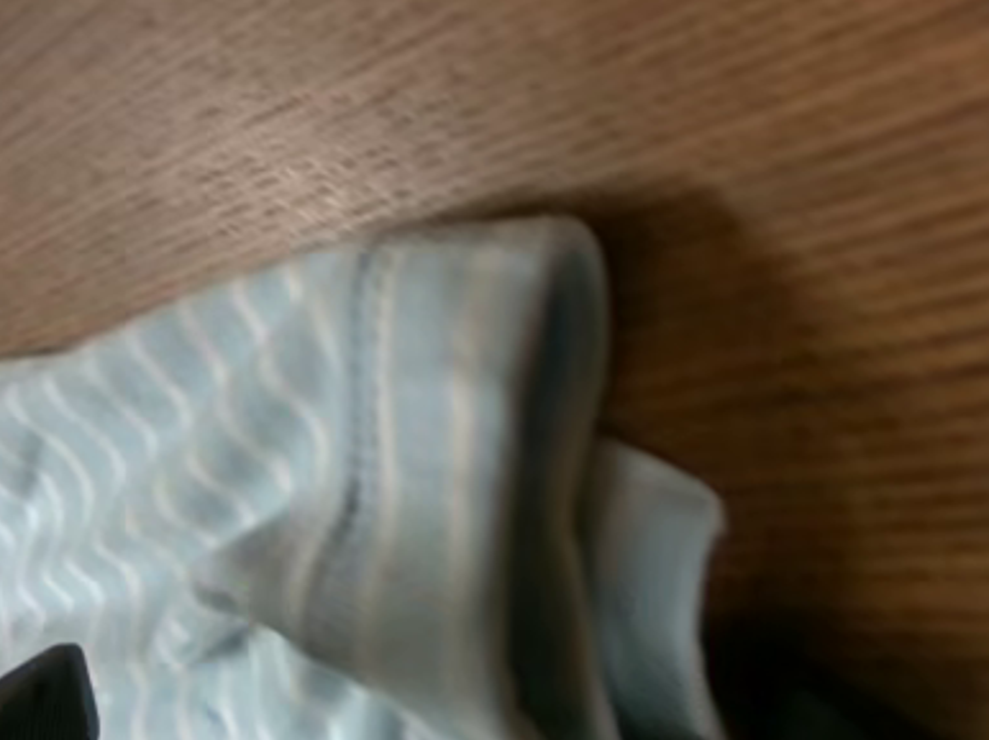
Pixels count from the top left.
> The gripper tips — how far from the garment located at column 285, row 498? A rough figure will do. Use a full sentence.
From the fingertips, the distance to the garment comes to 4 cm.
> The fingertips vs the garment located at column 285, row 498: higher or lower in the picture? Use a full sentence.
In the picture, the fingertips appear lower than the garment located at column 285, row 498.
